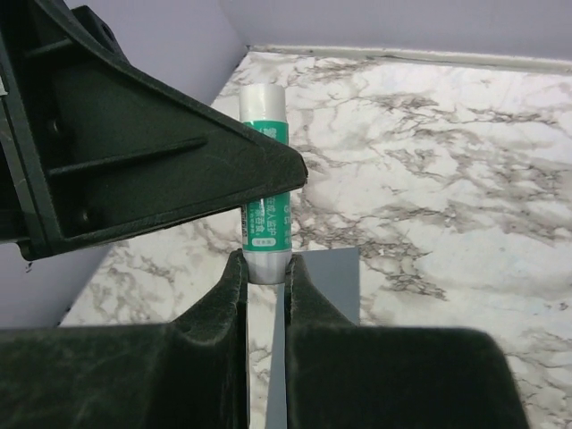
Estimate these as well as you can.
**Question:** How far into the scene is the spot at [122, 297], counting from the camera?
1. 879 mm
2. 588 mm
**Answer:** 2

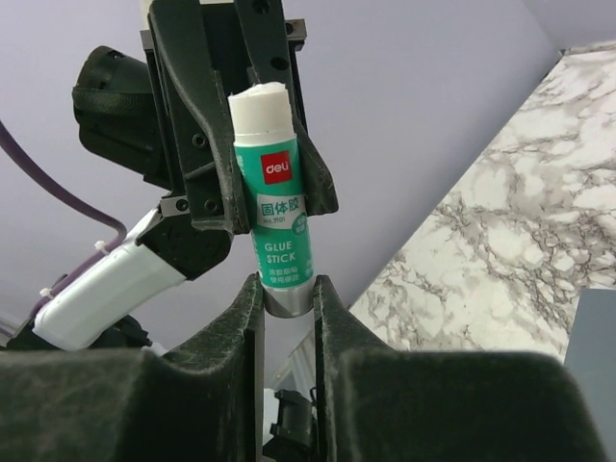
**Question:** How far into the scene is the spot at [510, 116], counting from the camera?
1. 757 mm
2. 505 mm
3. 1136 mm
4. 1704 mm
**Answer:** 1

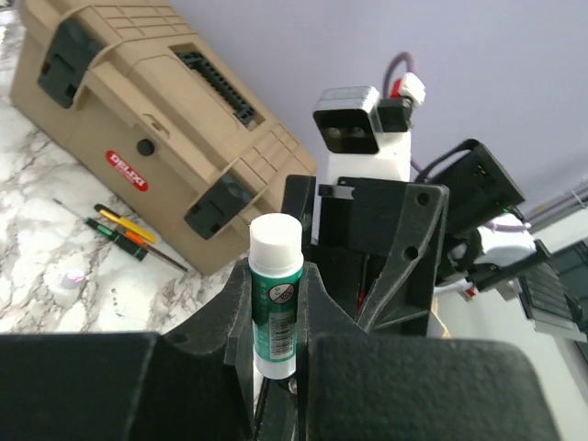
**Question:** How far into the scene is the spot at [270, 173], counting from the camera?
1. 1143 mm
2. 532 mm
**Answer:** 2

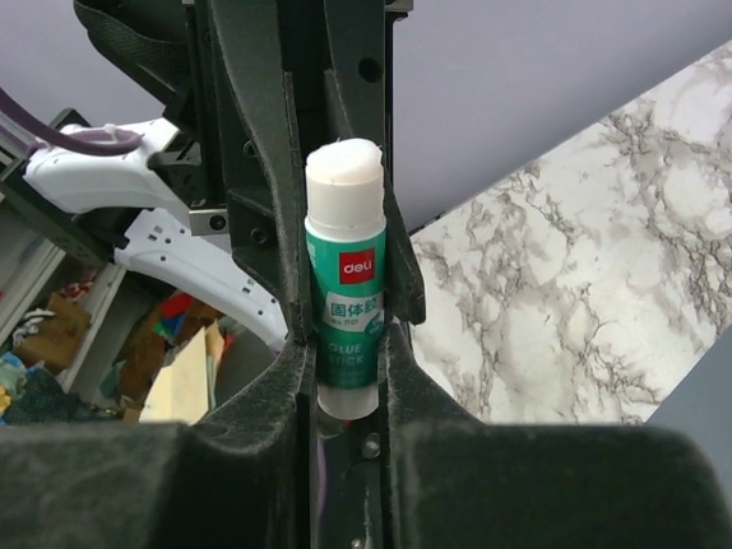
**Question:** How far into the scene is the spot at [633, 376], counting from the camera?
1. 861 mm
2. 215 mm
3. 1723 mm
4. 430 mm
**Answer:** 4

